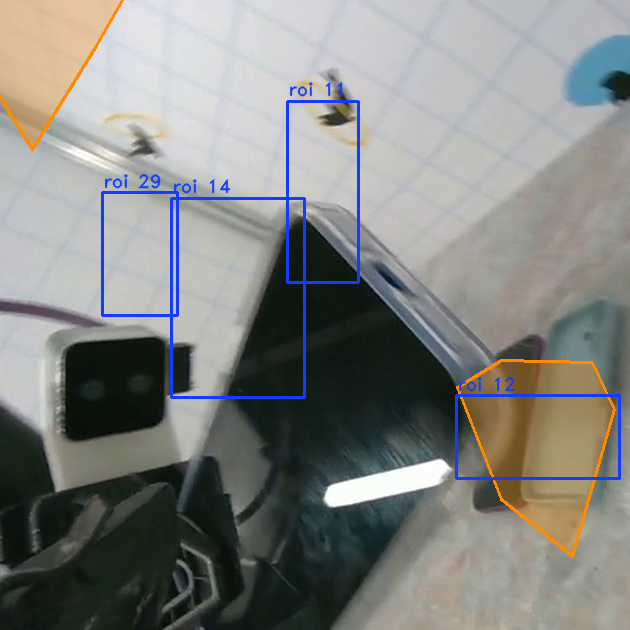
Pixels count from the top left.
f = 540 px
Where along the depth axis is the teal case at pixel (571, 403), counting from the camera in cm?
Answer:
Its depth is about 39.4 cm.
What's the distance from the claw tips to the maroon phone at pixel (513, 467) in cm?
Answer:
Close to 34.7 cm.
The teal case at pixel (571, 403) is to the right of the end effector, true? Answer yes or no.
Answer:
Yes
